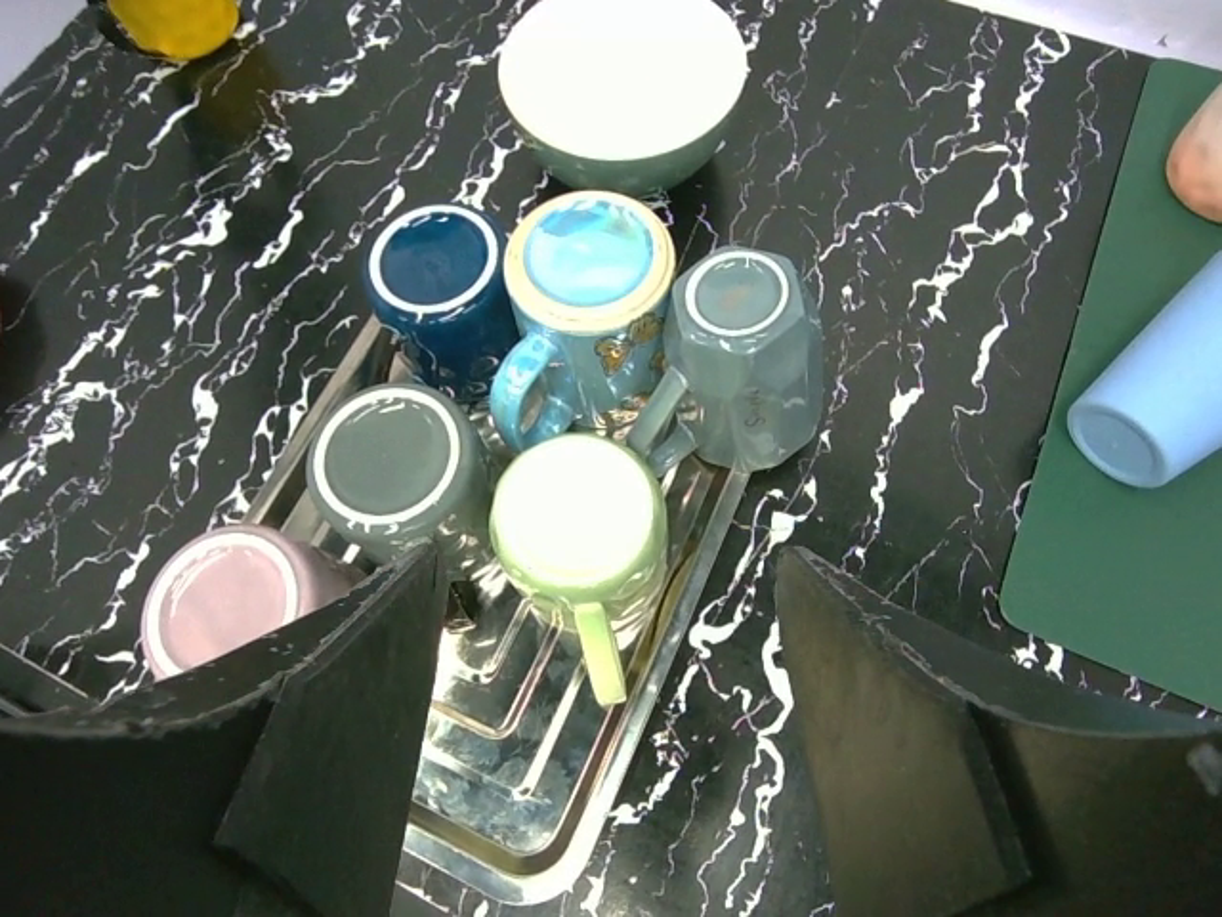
Prompt: In the real world, how wide is the pale green mug near (579, 507) (inches)? Answer in JSON.
Response: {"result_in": 2.9}

Prompt: How much distance lies between the dark blue mug near (434, 281) and the light blue mug near (592, 253), point to point (inches)? Answer in JSON.
Response: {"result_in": 3.6}

Prompt: Which one's further back, the pale green mug near (579, 507) or the dark blue mug near (434, 281)? Answer in JSON.
Response: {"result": "dark blue mug"}

